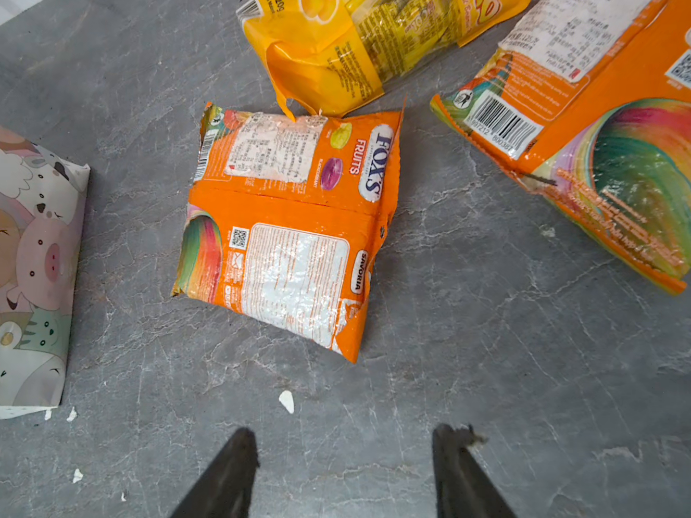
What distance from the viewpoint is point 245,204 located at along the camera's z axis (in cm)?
20.9

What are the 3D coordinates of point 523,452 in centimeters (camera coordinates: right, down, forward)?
(7.7, 7.9, 15.8)

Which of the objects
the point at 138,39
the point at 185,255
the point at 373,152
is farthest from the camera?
the point at 138,39

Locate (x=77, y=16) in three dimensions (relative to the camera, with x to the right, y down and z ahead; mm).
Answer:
(-340, -288, 433)

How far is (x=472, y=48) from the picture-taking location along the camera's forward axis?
0.695 ft

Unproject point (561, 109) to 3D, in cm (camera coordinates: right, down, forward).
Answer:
(9.8, -6.4, 16.1)

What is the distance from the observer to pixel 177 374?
0.790 feet

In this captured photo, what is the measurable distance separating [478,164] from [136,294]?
260mm

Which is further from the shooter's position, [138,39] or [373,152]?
[138,39]

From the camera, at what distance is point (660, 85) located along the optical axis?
14.2 cm

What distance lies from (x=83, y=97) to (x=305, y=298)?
0.38m

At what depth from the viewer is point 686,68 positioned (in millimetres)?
140

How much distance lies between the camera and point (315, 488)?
0.619 feet

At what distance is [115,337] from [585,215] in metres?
0.31

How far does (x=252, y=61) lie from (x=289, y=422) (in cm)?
25.9

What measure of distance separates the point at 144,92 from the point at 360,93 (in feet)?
0.81

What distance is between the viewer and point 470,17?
0.18 metres

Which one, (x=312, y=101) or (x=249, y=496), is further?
(x=312, y=101)

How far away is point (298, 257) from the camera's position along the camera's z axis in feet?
0.64

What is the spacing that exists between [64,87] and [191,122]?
233mm

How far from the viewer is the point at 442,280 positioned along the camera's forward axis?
18.8 cm

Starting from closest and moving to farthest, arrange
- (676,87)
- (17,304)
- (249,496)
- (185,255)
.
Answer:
(249,496) → (676,87) → (185,255) → (17,304)

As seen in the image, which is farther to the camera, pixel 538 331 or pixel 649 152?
pixel 538 331
